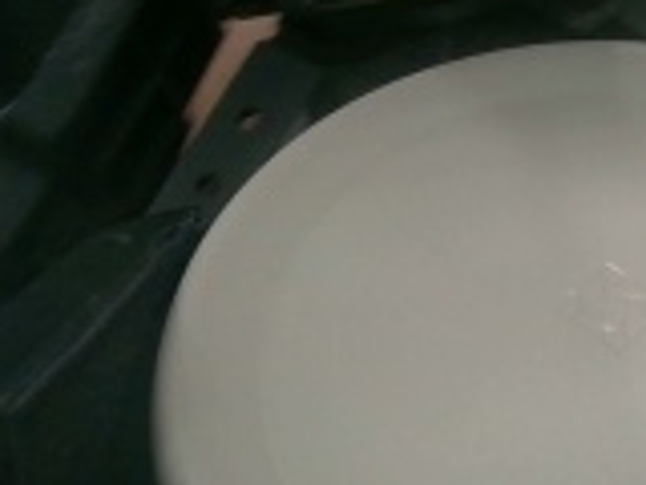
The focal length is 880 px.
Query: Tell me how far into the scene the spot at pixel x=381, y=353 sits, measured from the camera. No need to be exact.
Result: 0.07 m.
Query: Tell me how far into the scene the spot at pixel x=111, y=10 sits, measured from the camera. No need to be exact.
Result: 0.11 m.
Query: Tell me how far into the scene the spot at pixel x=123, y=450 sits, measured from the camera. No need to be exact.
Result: 0.07 m.
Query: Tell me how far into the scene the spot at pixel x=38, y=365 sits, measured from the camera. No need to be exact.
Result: 0.07 m.
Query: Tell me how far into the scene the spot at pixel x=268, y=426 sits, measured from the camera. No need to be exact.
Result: 0.07 m.
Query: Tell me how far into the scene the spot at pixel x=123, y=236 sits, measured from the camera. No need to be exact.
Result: 0.09 m.
